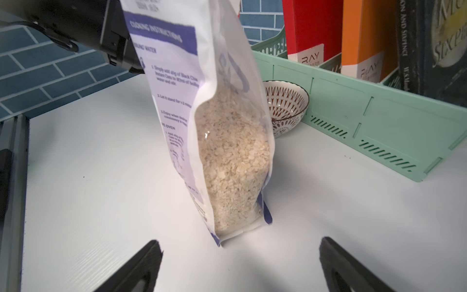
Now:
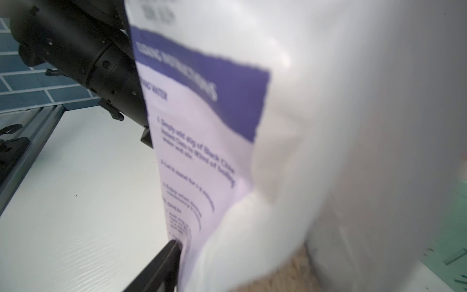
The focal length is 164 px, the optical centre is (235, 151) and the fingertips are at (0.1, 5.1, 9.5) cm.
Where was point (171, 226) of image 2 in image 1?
[171, 144]
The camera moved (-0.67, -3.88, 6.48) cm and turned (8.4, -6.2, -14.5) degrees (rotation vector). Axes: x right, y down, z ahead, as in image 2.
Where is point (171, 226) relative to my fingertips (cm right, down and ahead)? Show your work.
In image 1: (171, 144)
Lens distortion: small
With the camera's turn undone = (171, 144) rotated by (-8.4, 6.2, 14.5) degrees = (191, 155)
Shift in y = 155 - 226 = -71 px
Pixels from centre = 155 - 151 = 4 px
Depth = (focal length * move down - pixels from centre * move ahead) / shift = (164 * (-3.88) - 4 * 6.48) / (-71) = (-636.32 - 25.92) / (-71) = -662.24 / (-71) = 9.3 cm
Right of the camera ≈ -3.7 cm
Down from the camera ≈ 4.0 cm
From the fingertips = (right, down, depth) - fingertips = (-3.7, 4.0, 9.3) - (0.1, 5.1, 9.5) = (-3.8, -1.1, -0.2) cm
Would closing now pinch that exact spot? maybe
